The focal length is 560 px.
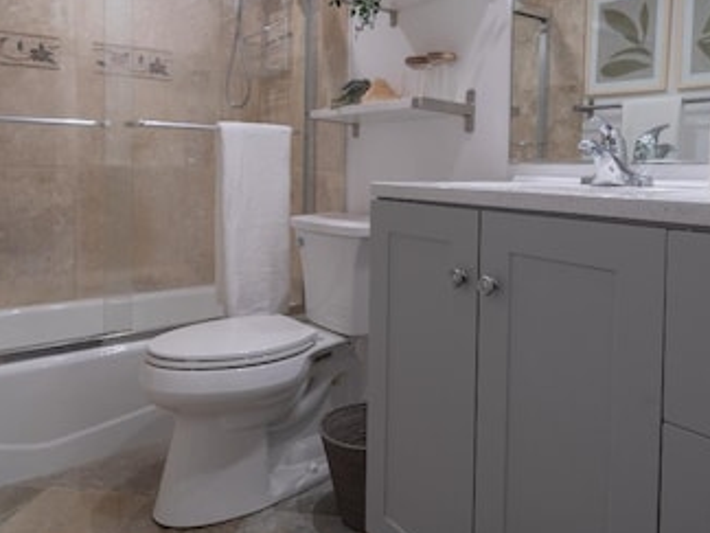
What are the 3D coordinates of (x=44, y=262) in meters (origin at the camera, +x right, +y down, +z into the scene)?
(-1.33, -0.04, 2.46)

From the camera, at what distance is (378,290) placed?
1.23 metres

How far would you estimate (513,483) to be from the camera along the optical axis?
3.23 ft

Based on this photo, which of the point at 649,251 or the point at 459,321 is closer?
the point at 649,251

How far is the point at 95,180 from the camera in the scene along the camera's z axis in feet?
8.17

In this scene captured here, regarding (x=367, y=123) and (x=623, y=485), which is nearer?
(x=623, y=485)

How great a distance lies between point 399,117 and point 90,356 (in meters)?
1.29

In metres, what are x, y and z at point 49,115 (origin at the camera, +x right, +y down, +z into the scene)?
(-1.32, -0.67, 2.37)

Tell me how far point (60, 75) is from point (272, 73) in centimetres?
93

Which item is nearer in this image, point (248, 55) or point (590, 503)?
point (590, 503)

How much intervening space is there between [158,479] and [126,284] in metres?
0.84

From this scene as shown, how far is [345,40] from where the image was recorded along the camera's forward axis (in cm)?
207

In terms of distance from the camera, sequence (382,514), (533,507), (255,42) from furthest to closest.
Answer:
(255,42)
(382,514)
(533,507)

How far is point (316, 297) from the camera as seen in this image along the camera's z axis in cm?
187

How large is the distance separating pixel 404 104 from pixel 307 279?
67cm

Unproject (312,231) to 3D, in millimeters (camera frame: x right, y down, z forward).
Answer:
(-138, -128, 1838)

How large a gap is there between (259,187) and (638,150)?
1268mm

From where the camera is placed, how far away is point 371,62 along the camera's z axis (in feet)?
6.40

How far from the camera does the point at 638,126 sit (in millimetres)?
1218

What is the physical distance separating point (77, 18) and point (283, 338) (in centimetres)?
178

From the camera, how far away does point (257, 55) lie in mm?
2319

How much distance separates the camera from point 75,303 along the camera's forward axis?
2.50m

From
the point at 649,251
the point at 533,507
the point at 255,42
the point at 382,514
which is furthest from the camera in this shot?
the point at 255,42
